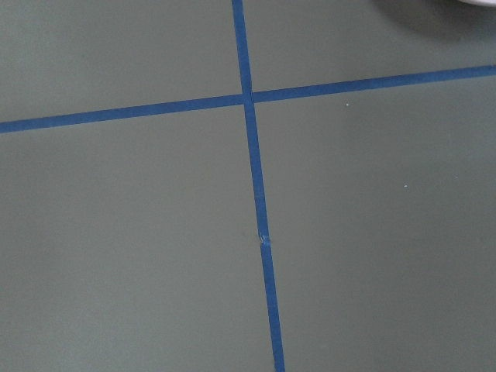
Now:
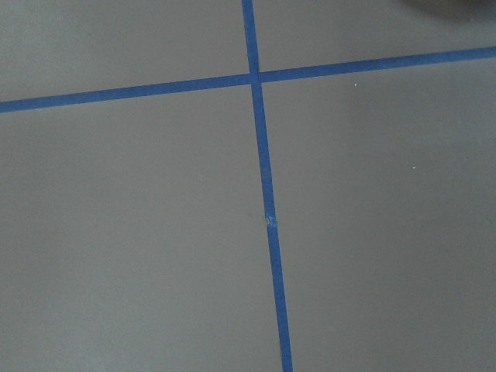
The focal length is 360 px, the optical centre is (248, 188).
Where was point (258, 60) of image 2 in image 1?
[251, 81]
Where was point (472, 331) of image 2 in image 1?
[464, 347]
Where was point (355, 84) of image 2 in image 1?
[347, 104]
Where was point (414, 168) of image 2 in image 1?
[406, 187]
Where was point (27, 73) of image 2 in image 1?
[21, 94]
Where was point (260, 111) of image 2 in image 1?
[253, 131]
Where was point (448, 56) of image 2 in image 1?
[439, 75]
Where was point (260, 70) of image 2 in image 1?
[253, 90]
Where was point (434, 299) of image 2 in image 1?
[426, 316]
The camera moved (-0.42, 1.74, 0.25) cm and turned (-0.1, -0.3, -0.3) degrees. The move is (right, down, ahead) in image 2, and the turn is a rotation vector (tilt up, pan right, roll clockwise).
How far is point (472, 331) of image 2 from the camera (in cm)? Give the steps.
Match in image 1: (464, 347)
Lens distortion: small
Corrected for the turn = (464, 347) rotated by (0.1, 0.3, 0.3) degrees = (466, 348)
Parallax in y = 348 − 331 = 17 px
Pixels from centre = 348 − 188 = 160 px
Depth = (focal length × move down − pixels from centre × move ahead) / parallax = (360 × 1.74 − 160 × 0.25) / 17 = (626.4 − 40) / 17 = 586.4 / 17 = 34.5 cm
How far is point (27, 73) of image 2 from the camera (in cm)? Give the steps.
Match in image 1: (21, 94)
Lens distortion: small
Corrected for the turn = (21, 94) rotated by (0.1, 0.3, 0.3) degrees = (24, 92)
Parallax in y = 92 − 73 = 19 px
Pixels from centre = 92 − 188 = -96 px
Depth = (focal length × move down − pixels from centre × move ahead) / parallax = (360 × 1.74 − (-96) × 0.25) / 19 = (626.4 − (-24)) / 19 = 650.4 / 19 = 34.2 cm
